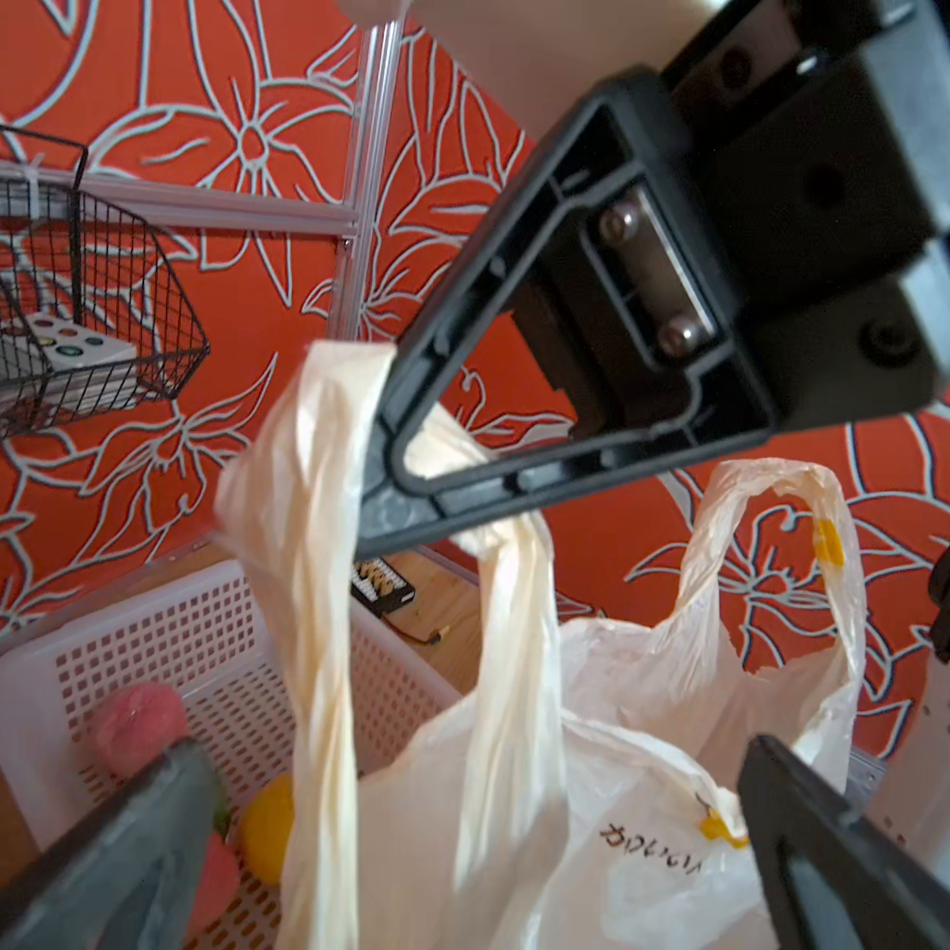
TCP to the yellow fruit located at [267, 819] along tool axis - 16.9 centimetres
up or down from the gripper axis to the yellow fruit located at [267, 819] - down
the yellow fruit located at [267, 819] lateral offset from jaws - left: 14.7 centimetres
